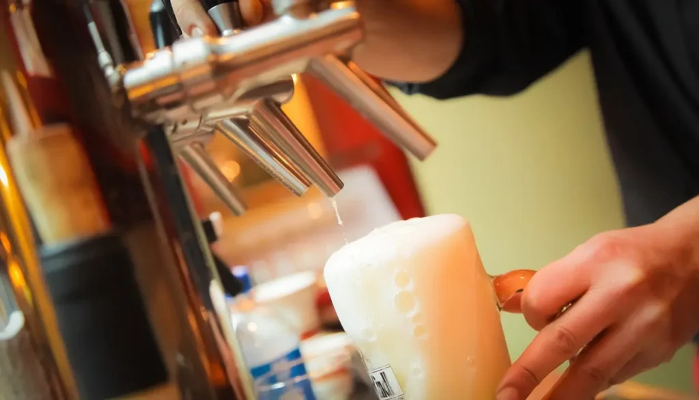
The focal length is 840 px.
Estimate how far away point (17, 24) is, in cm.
43.3
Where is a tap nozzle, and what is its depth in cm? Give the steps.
Position in the image: (294, 145)
Endpoints: (256, 104), (338, 192)
Apparent size = √((338 − 256)² + (192 − 104)²) = 120 px
True size ≈ 7.3 cm
Distance from the camera = focal length × true size ÷ apparent size = 840 × 7.3 ÷ 120 = 51.1 cm
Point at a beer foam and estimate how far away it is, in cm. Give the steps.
Position in the image: (398, 240)
Endpoints: (326, 263), (465, 220)
Apparent size = √((465 − 326)² + (263 − 220)²) = 145 px
True size ≈ 9.3 cm
Distance from the camera = focal length × true size ÷ apparent size = 840 × 9.3 ÷ 145 = 53.9 cm
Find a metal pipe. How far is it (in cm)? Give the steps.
Position in the image: (235, 61)
Endpoints: (128, 94), (359, 23)
Apparent size = √((359 − 128)² + (94 − 23)²) = 242 px
True size ≈ 12.6 cm
Distance from the camera = focal length × true size ÷ apparent size = 840 × 12.6 ÷ 242 = 43.7 cm
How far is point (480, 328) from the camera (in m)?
0.547
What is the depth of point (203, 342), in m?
0.469
